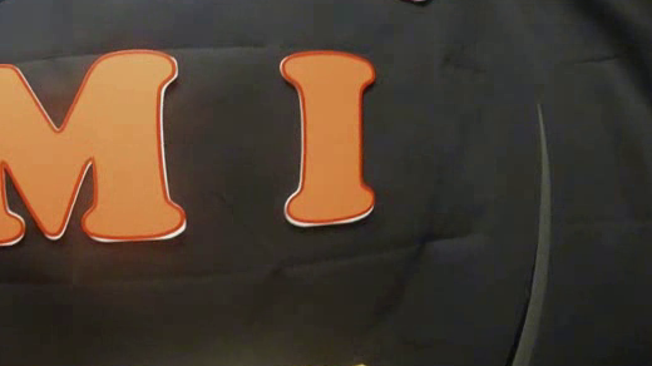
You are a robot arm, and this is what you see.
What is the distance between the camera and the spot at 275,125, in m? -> 0.586 meters
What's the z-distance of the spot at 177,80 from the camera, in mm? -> 514 millimeters
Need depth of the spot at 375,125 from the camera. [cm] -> 66.1 centimeters
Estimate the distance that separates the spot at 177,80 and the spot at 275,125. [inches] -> 6.3 inches
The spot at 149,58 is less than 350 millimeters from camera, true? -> nope
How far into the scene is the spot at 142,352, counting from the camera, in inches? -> 22.0 inches
